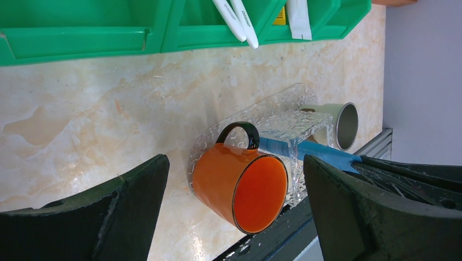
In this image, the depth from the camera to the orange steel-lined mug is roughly 23.1 centimetres.
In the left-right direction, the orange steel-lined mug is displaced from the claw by 0.5 centimetres to the right.
